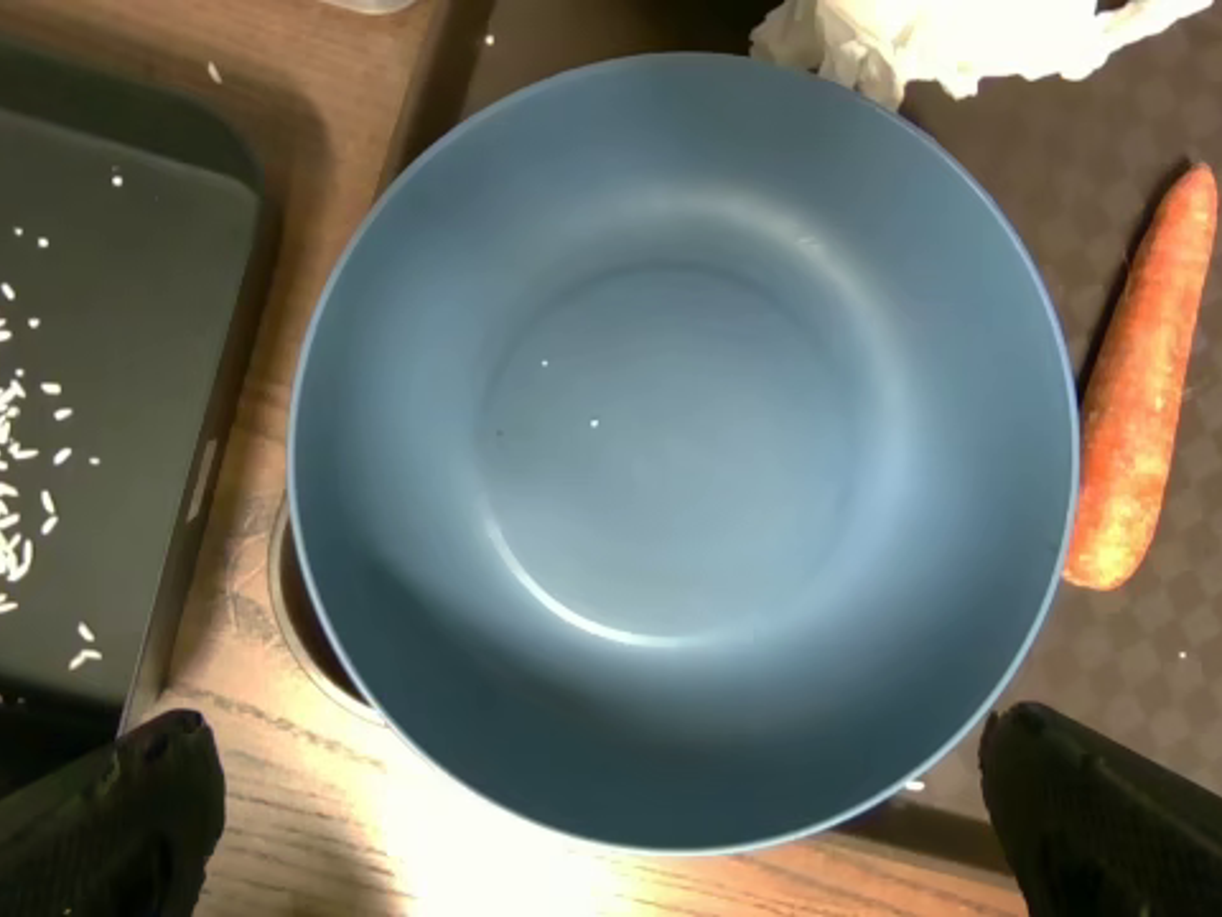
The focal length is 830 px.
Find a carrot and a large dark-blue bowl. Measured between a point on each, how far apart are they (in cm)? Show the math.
Carrot: at (1136, 385), depth ≈ 24.4 cm
Large dark-blue bowl: at (683, 411), depth ≈ 25.2 cm
Offset in the image plane ≈ 13.4 cm
Depth offset = 25.2 - 24.4 = 0.8 cm
Straight-line distance = √(offset in the image plane² + depth offset²) = √(13.4² + 0.8²) = 13.4 cm
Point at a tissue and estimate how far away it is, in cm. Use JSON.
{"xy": [877, 42], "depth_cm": 23.4}
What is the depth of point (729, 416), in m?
0.25
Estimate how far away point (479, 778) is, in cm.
20.8
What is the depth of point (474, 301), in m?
0.23
